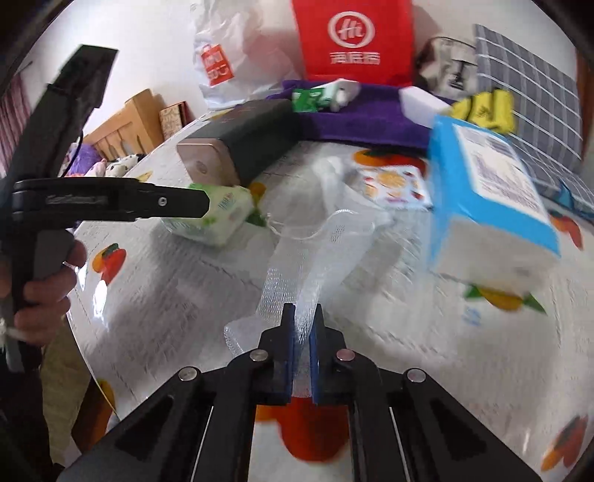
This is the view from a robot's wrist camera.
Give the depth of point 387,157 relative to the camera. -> 22.5 centimeters
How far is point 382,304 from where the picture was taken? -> 13.2 centimeters
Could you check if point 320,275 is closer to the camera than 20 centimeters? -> Yes
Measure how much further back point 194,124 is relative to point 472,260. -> 32.9 centimeters
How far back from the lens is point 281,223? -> 18.7 centimeters
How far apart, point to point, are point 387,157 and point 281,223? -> 14.3 centimeters
